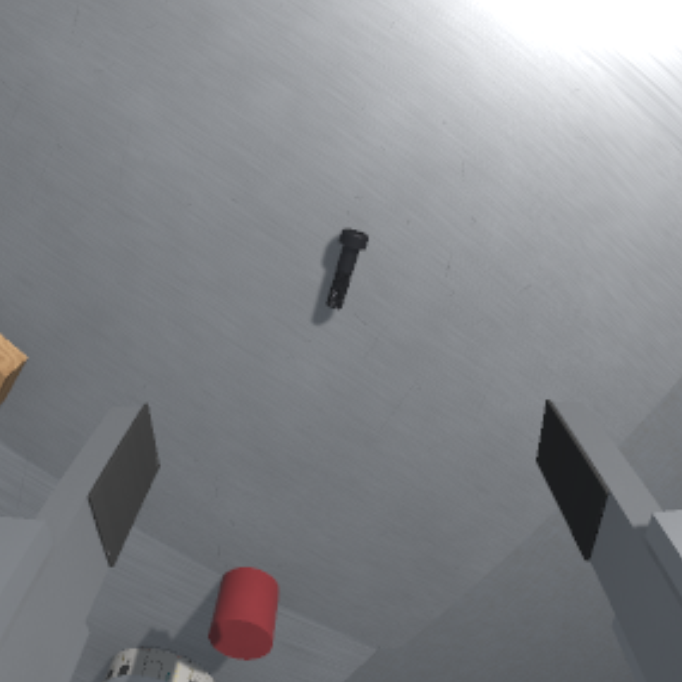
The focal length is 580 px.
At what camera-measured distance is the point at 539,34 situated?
220 millimetres

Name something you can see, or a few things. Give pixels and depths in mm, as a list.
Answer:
- cylinder (245,613): 291 mm
- bolt (345,264): 250 mm

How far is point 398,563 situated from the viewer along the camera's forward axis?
324 mm

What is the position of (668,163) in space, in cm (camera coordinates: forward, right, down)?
(23.8, 15.6, -8.6)

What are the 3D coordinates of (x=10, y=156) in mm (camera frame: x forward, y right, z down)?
(240, -160, -90)

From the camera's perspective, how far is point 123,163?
24.3 cm

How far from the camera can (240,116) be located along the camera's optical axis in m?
0.236

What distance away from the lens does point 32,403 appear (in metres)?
0.288

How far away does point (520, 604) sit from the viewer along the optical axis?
1.158 m

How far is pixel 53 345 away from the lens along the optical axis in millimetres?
276

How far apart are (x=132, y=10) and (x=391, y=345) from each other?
0.197 metres

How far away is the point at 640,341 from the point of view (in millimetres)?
271
